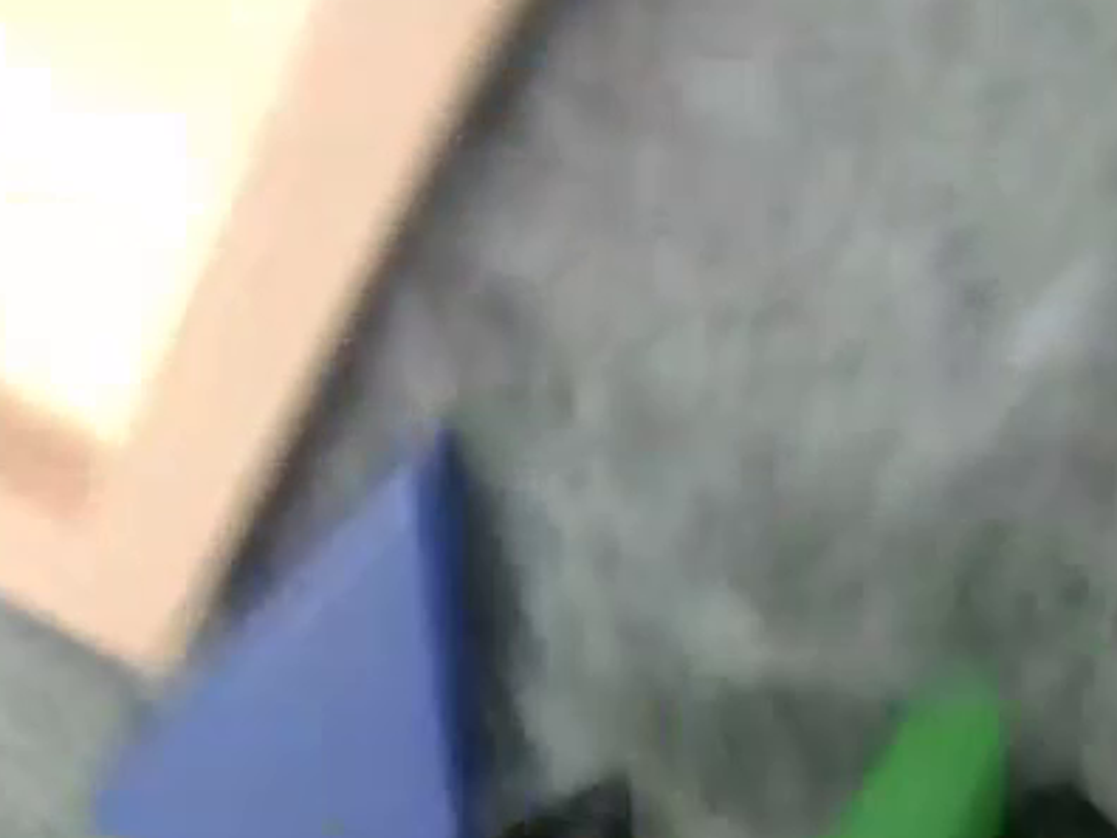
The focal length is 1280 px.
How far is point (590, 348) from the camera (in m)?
0.098
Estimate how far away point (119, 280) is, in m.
0.094
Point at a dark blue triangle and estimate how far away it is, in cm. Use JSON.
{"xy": [297, 785], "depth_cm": 10.9}
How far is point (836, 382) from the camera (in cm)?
9.8
